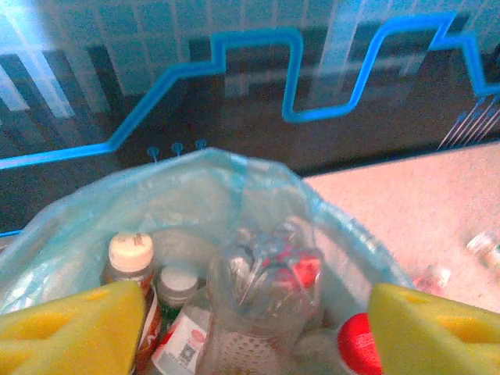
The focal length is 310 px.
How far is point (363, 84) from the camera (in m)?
0.47
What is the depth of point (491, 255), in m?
0.52
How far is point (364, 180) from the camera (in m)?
0.60
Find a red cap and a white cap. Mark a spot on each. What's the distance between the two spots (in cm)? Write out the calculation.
Red cap: at (358, 351), depth ≈ 15.7 cm
White cap: at (130, 249), depth ≈ 22.8 cm
Gap in the image plane ≈ 15.1 cm
Depth gap = 22.8 - 15.7 = 7.1 cm
Straight-line distance = sqrt(gap in the image plane^2 + depth gap^2) = sqrt(15.1^2 + 7.1^2) = 16.7 cm
